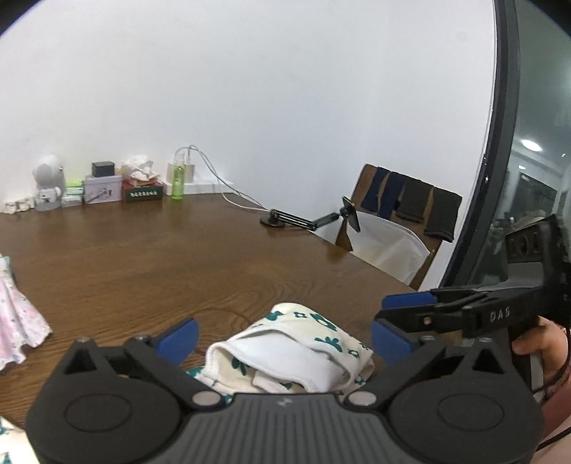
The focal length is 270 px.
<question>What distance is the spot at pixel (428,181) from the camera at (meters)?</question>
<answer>1.004 meters.</answer>
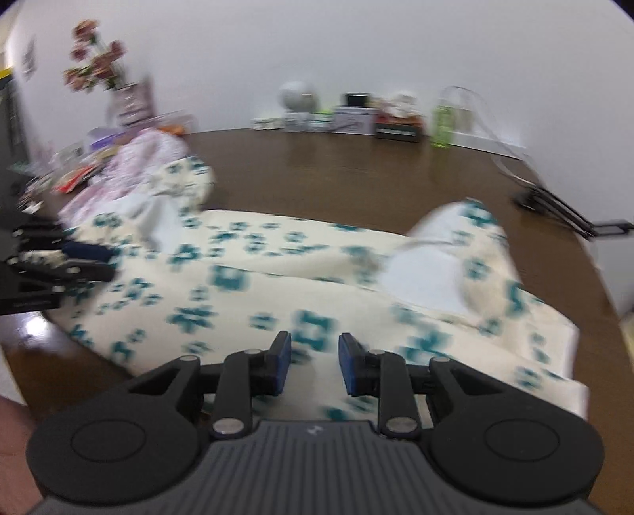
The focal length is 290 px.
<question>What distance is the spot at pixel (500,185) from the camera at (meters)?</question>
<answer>0.374 meters.</answer>
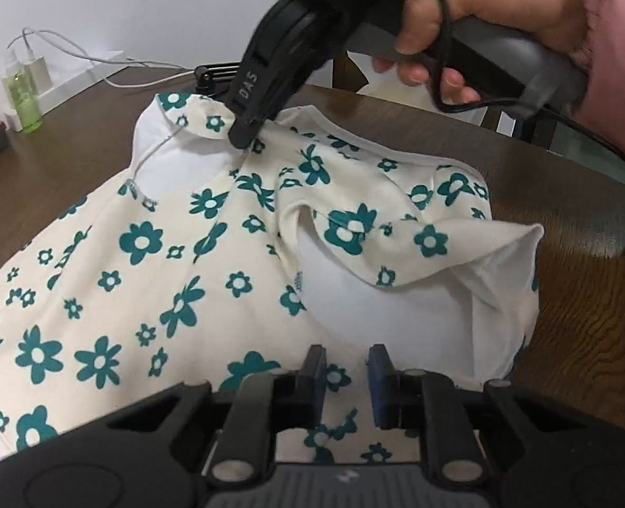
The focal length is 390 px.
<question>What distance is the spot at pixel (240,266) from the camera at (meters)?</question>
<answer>0.207 meters.</answer>
